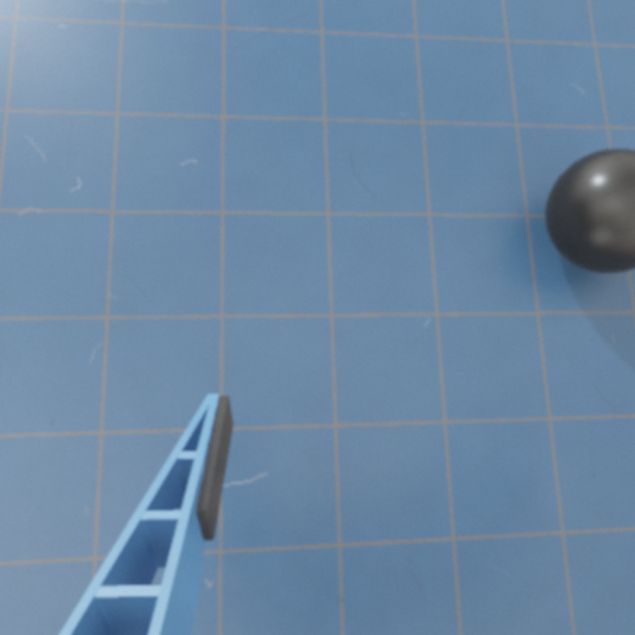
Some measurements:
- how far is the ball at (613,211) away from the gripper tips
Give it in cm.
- 8.3 centimeters
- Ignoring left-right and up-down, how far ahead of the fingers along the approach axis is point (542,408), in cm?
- 4.0 centimeters
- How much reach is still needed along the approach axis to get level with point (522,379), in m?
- 0.047 meters
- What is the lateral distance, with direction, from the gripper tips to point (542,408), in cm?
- right 4.1 centimeters
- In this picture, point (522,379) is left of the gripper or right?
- right
